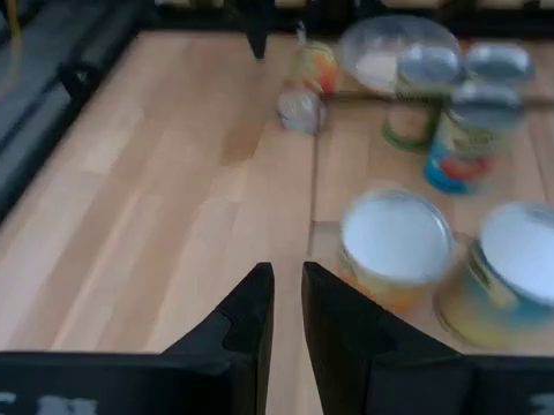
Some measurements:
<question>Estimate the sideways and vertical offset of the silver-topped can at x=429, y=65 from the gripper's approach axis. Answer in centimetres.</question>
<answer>Move 18.5 centimetres to the right and 6.7 centimetres up.</answer>
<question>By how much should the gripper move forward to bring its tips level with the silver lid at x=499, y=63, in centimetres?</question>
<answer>I'd say 32.9 centimetres.</answer>
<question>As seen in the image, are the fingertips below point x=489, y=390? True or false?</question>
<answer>False.</answer>
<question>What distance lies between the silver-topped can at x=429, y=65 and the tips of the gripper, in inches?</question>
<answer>That's about 15.5 inches.</answer>
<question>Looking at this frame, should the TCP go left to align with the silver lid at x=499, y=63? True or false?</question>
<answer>False</answer>
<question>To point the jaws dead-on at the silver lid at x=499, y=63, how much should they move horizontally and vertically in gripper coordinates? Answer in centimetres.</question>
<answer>The alignment correction needed for the silver lid at x=499, y=63 in gripper coordinates is 25.4 centimetres to the right and 6.8 centimetres up.</answer>
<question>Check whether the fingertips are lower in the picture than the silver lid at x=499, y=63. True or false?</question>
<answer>True.</answer>
